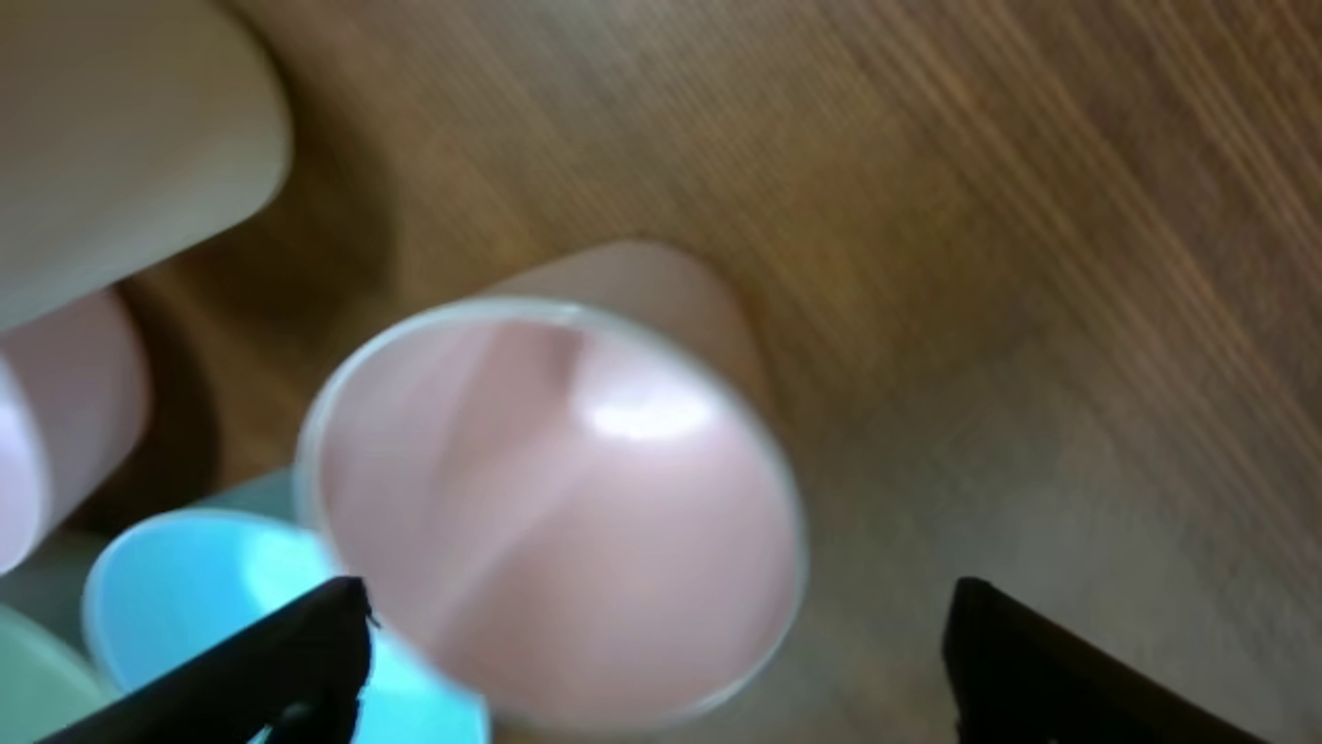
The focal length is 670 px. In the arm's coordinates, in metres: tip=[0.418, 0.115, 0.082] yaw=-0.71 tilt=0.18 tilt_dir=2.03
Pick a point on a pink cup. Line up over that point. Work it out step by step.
Pink cup: at (544, 474)
Spot straight below the gripper: (718, 370)
Gap right in the picture: about -0.038 m
Gap up in the picture: about -0.017 m
Picture right, in the arm's axes = (cos(yaw), sin(yaw)) = (cos(-0.71), sin(-0.71)) = (0.758, -0.652)
Picture up, in the arm's axes = (-sin(yaw), cos(yaw)) = (0.652, 0.758)
Move = gap right * picture right + gap up * picture up = -0.038 * (0.758, -0.652) + (-0.017) * (0.652, 0.758) = (-0.040, 0.012) m
New position = tip + move = (0.418, 0.115) + (-0.040, 0.012) = (0.378, 0.127) m
Length of the move = sqrt((-0.040)^2 + 0.012^2) = 0.042 m
Lined up before the move (within 0.02 m)? 0.042 >= 0.02, so no
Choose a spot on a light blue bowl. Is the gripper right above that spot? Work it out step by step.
Light blue bowl: at (209, 567)
Spot straight below the gripper: (718, 370)
Gap right in the picture: about -0.163 m
Gap up in the picture: about -0.077 m
Picture right, in the arm's axes = (cos(yaw), sin(yaw)) = (cos(-0.71), sin(-0.71)) = (0.758, -0.652)
Picture up, in the arm's axes = (-sin(yaw), cos(yaw)) = (0.652, 0.758)
Move = gap right * picture right + gap up * picture up = -0.163 * (0.758, -0.652) + (-0.077) * (0.652, 0.758) = (-0.174, 0.048) m
New position = tip + move = (0.418, 0.115) + (-0.174, 0.048) = (0.244, 0.163) m
Length of the move = sqrt((-0.174)^2 + 0.048^2) = 0.180 m
Lined up (within 0.02 m)? 0.180 >= 0.02, so no
